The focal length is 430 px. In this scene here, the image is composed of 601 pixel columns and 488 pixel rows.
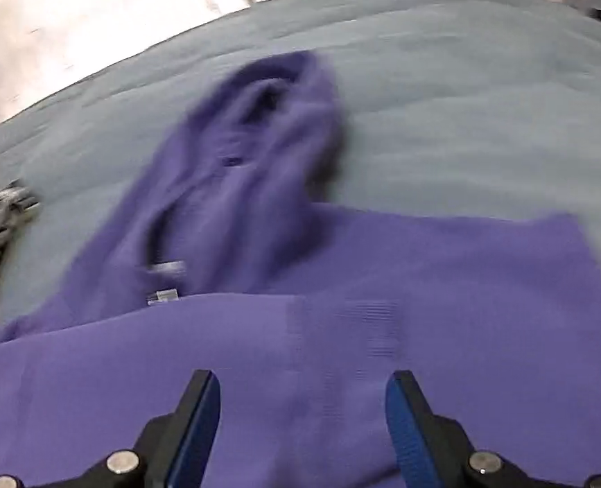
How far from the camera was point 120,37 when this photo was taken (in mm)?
1017

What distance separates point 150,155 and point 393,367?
38.3cm

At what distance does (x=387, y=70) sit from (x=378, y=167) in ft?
0.659

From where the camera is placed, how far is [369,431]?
176mm

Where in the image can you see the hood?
(274, 118)

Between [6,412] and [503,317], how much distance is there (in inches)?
12.70

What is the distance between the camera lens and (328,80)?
1.179 ft

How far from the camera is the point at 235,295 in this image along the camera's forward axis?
23.7cm

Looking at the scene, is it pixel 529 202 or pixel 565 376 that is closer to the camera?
pixel 565 376

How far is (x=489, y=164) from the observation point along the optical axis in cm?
29.9

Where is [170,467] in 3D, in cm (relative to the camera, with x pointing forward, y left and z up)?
(7.3, 2.6, -4.4)

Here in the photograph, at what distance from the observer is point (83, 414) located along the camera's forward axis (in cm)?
20.9

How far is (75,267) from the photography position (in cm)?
31.3

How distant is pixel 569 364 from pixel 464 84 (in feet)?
1.081

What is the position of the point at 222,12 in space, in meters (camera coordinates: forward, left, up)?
(1.025, 0.211, 0.634)

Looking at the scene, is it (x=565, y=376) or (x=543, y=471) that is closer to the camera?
(x=543, y=471)

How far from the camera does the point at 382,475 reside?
15.9 centimetres

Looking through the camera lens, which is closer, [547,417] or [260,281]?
[547,417]
